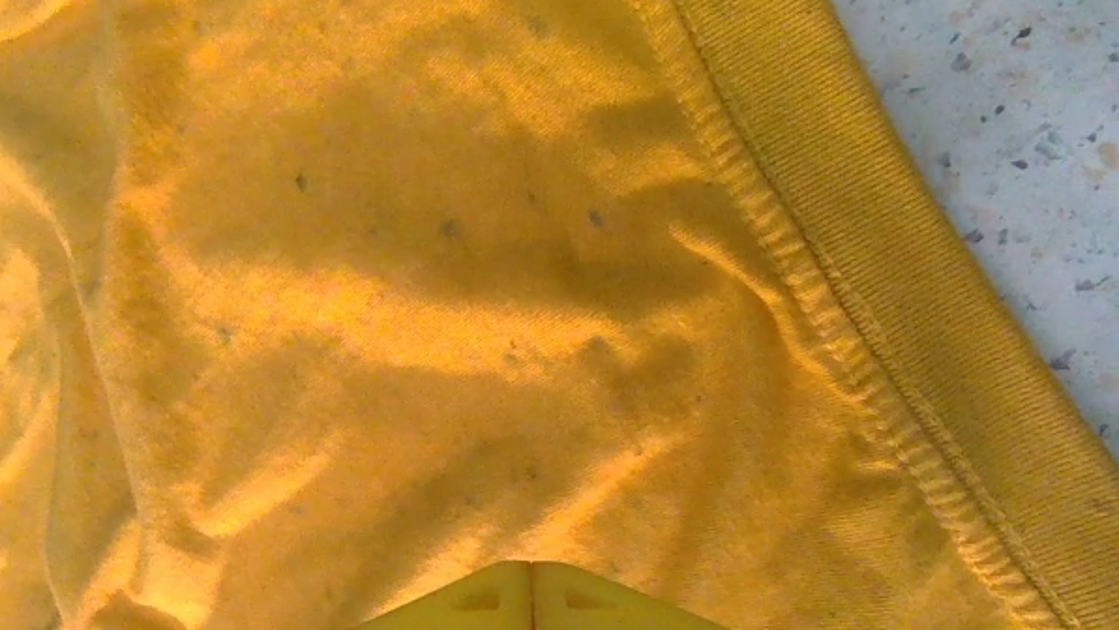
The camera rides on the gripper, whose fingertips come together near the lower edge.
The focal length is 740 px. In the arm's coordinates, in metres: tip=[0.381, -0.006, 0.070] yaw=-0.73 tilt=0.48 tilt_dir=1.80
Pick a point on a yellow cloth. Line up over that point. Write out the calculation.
Yellow cloth: pixel (411, 246)
Spot straight below the gripper: (646, 454)
Offset right in the picture: about -0.051 m
Offset up in the picture: about 0.039 m
Picture right, in the arm's axes = (cos(yaw), sin(yaw)) = (cos(-0.73), sin(-0.73)) = (0.745, -0.667)
Picture up, in the arm's axes = (-sin(yaw), cos(yaw)) = (0.667, 0.745)
Move = offset right * picture right + offset up * picture up = -0.051 * (0.745, -0.667) + 0.039 * (0.667, 0.745) = (-0.012, 0.063) m
Goal = tip + move = (0.381, -0.006) + (-0.012, 0.063) = (0.369, 0.057) m
Length of the move = sqrt((-0.012)^2 + 0.063^2) = 0.064 m
Lined up before moving (within 0.02 m)? 0.064 >= 0.02, so no
